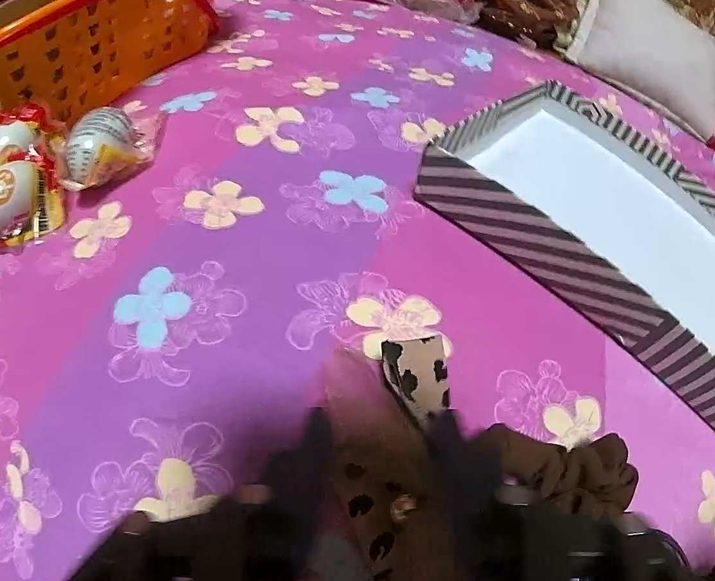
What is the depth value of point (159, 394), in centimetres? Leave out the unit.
13.8
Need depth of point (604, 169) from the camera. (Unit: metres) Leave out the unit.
0.280
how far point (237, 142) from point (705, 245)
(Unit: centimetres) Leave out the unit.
38.5
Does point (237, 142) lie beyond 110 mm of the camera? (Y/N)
Y
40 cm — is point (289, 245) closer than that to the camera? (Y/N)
Y
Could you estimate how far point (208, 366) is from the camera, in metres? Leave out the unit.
0.147
